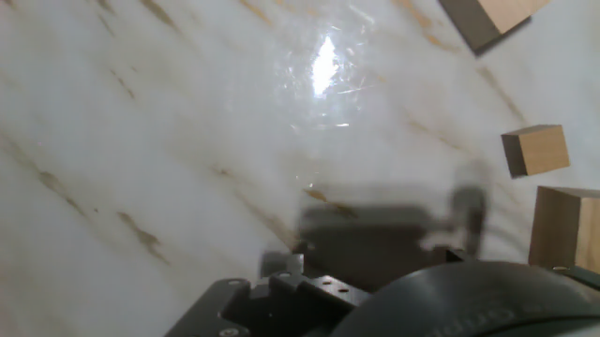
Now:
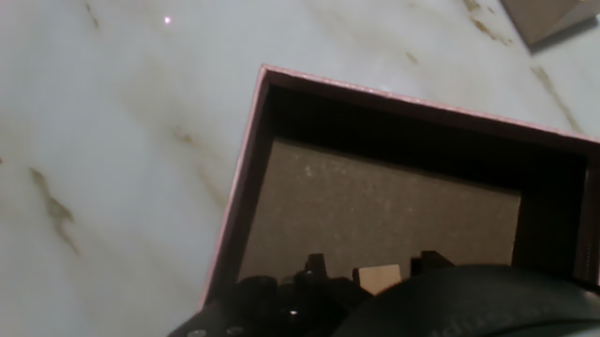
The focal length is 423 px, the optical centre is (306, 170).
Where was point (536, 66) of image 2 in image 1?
[481, 67]
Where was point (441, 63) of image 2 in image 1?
[404, 78]
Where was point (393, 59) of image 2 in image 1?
[365, 81]
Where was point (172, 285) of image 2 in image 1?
[235, 274]
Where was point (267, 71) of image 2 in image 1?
moved
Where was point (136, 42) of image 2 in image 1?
[166, 104]
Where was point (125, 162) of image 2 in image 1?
[182, 196]
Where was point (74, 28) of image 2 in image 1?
[116, 101]
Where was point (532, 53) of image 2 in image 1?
[477, 56]
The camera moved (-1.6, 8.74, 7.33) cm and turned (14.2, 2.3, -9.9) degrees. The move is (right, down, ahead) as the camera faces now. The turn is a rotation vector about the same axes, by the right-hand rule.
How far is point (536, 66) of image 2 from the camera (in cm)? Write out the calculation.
Same point in image 1: (481, 67)
Lens distortion: small
Without the rotation = (481, 67) rotated by (-14.2, -2.3, 9.9) degrees = (464, 203)
Parallax in y = 203 − 66 = 137 px
Pixels from centre = 203 − 170 = 33 px
Depth = (focal length × move down − pixels from centre × move ahead) / parallax = (423 × 8.74 − 33 × 7.33) / 137 = (3697.02 − 241.89) / 137 = 3455.13 / 137 = 25.2 cm
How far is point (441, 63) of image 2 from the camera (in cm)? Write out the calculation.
Same point in image 1: (404, 78)
Lens distortion: small
Without the rotation = (404, 78) rotated by (-14.2, -2.3, 9.9) degrees = (390, 200)
Parallax in y = 200 − 63 = 137 px
Pixels from centre = 200 − 170 = 30 px
Depth = (focal length × move down − pixels from centre × move ahead) / parallax = (423 × 8.74 − 30 × 7.33) / 137 = (3697.02 − 219.9) / 137 = 3477.12 / 137 = 25.4 cm
